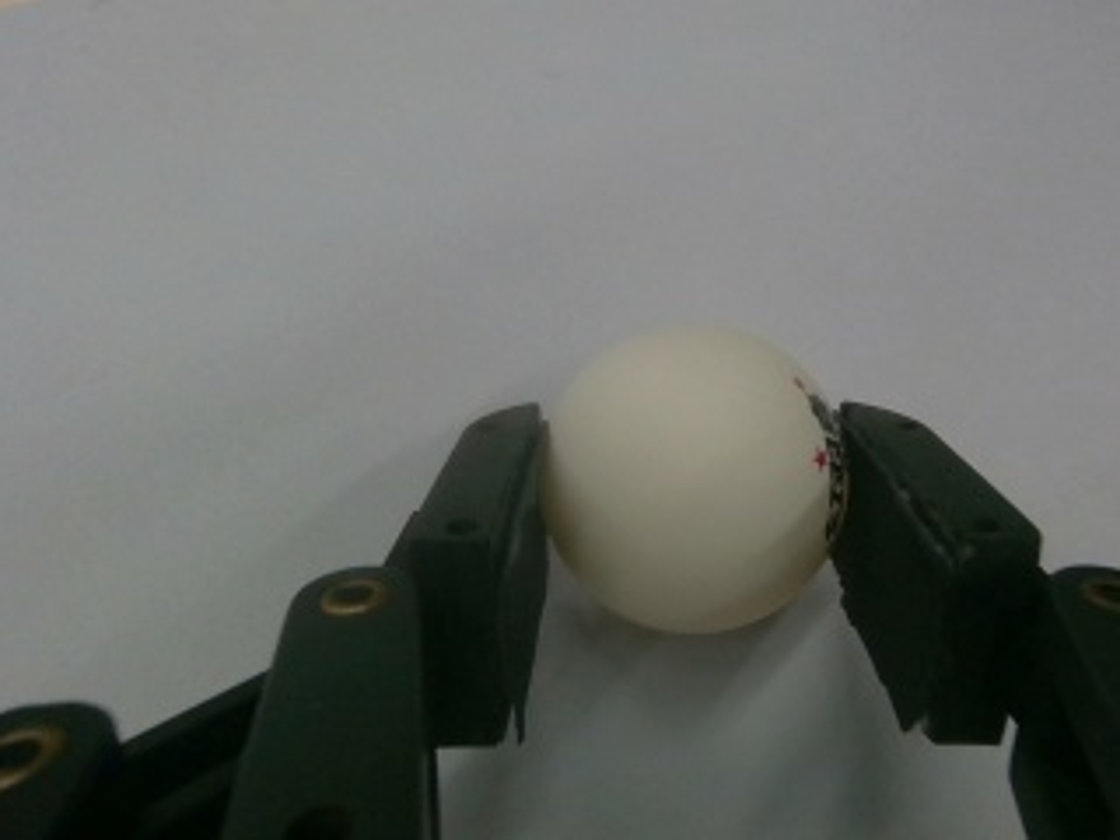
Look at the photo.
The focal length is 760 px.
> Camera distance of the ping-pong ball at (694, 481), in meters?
Approximately 0.071 m
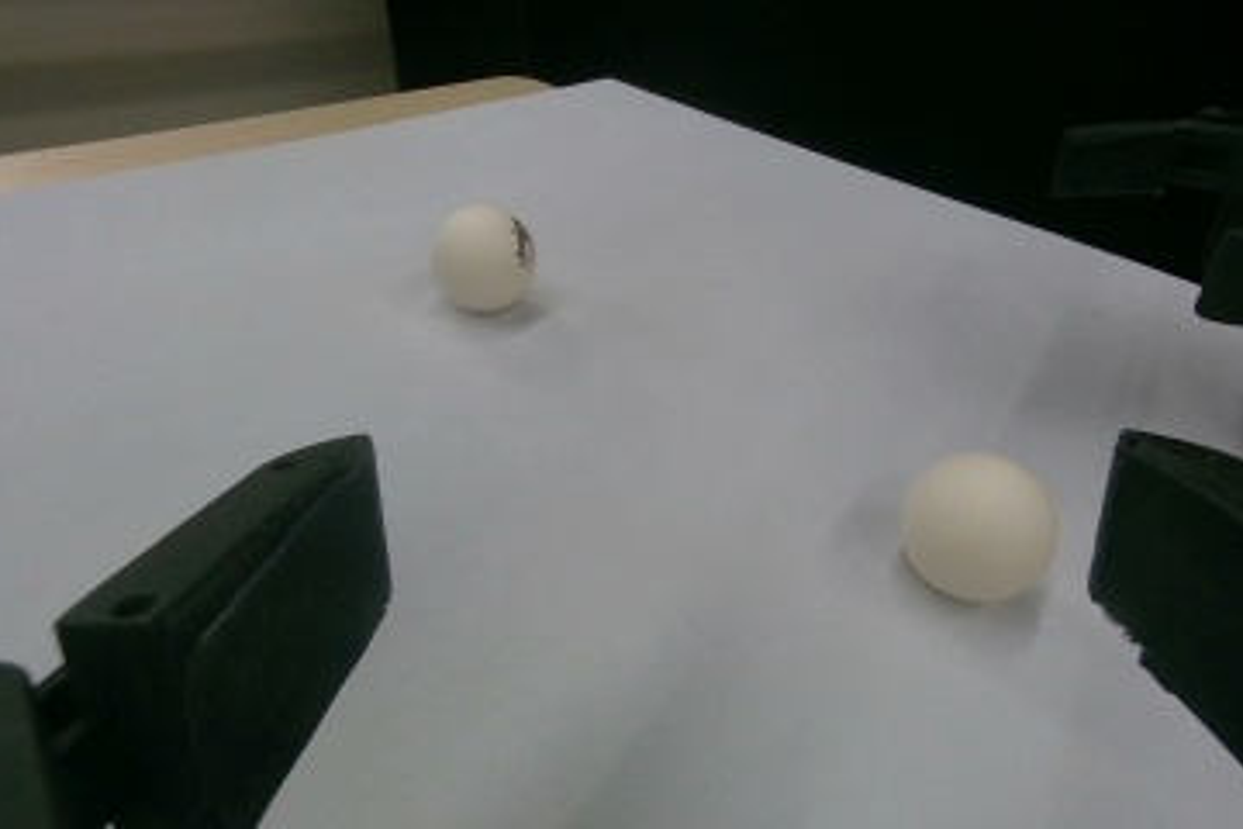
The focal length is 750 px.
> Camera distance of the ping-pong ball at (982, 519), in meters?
Approximately 0.188 m
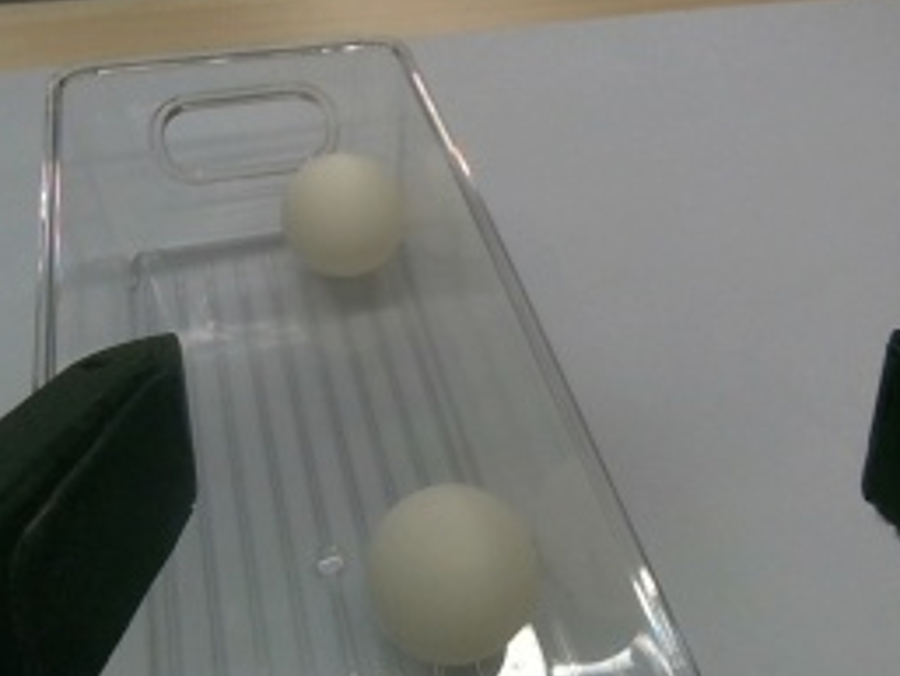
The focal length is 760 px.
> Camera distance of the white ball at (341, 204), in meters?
Approximately 0.236 m
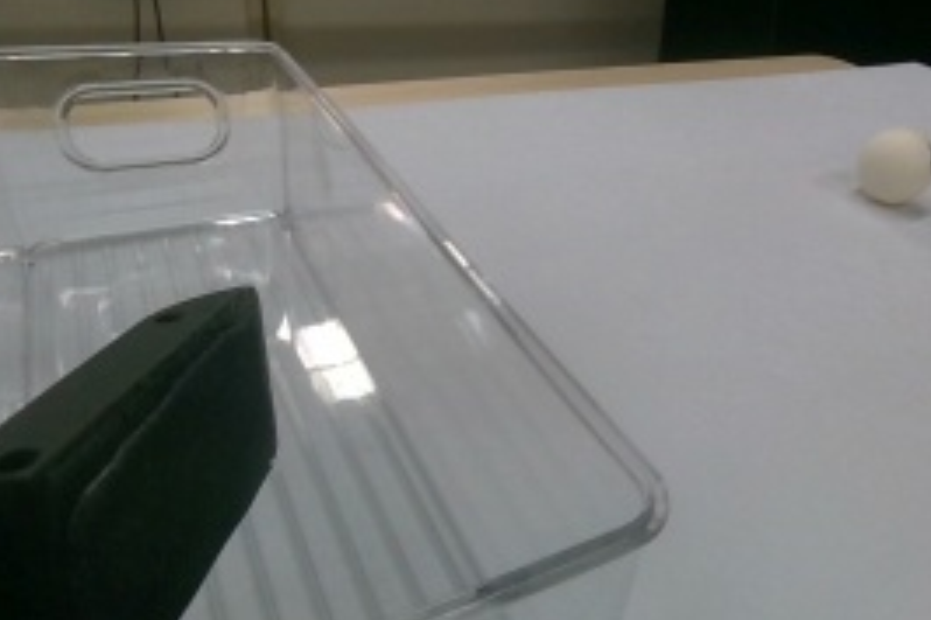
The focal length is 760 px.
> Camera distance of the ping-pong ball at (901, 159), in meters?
Approximately 0.385 m
